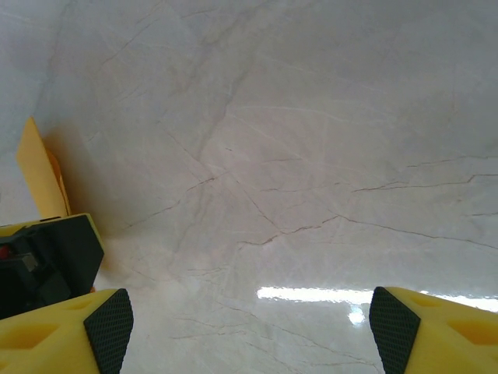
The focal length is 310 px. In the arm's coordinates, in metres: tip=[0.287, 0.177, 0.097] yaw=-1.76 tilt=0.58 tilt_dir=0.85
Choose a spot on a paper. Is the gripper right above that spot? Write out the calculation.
Paper: at (35, 167)
Where the gripper would land: (328, 226)
Error right in the picture ≈ -0.264 m
Error up in the picture ≈ 0.025 m
Picture right, in the arm's axes = (cos(yaw), sin(yaw)) = (cos(-1.76), sin(-1.76)) = (-0.188, -0.982)
Picture up, in the arm's axes = (-sin(yaw), cos(yaw)) = (0.982, -0.188)
Move = error right · picture right + error up · picture up = -0.264 · (-0.188, -0.982) + 0.025 · (0.982, -0.188) = (0.074, 0.255) m
New position = tip + move = (0.287, 0.177) + (0.074, 0.255) = (0.361, 0.432) m
Length of the move = √(0.074² + 0.255²) = 0.266 m
Lined up (within 0.02 m)? 0.266 ≥ 0.02, so no
